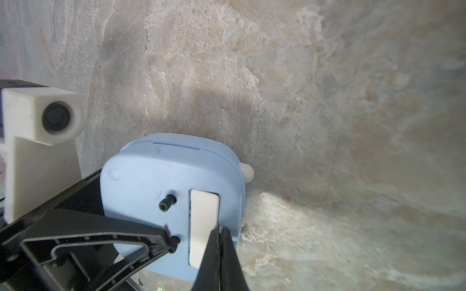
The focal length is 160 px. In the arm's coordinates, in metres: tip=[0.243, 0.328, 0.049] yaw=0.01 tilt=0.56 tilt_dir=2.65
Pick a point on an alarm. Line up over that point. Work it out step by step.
Alarm: at (141, 191)
Going straight down, the gripper lands at: (246, 206)
Error right in the picture ≈ -0.044 m
Error up in the picture ≈ 0.024 m
Picture right, in the arm's axes = (cos(yaw), sin(yaw)) = (cos(0.01), sin(0.01)) = (1.000, 0.010)
Picture up, in the arm's axes = (-sin(yaw), cos(yaw)) = (-0.010, 1.000)
Move = error right × picture right + error up × picture up = -0.044 × (1.000, 0.010) + 0.024 × (-0.010, 1.000) = (-0.044, 0.024) m
Goal = tip + move = (0.243, 0.328) + (-0.044, 0.024) = (0.199, 0.352) m
Length of the move = √((-0.044)² + 0.024²) = 0.050 m
Lined up already (within 0.02 m)? 0.050 ≥ 0.02, so no
